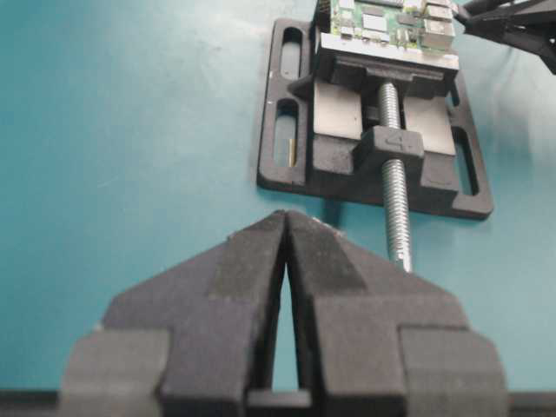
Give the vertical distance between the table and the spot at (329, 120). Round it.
Roughly 3 centimetres.
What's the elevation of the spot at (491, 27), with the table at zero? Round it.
Roughly 8 centimetres.
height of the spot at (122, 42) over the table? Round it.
Roughly 0 centimetres.
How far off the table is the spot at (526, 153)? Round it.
Roughly 0 centimetres.
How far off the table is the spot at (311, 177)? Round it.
Roughly 2 centimetres.
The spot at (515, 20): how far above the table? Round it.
Roughly 9 centimetres.
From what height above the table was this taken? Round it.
Roughly 28 centimetres.
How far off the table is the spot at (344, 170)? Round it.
Roughly 3 centimetres.
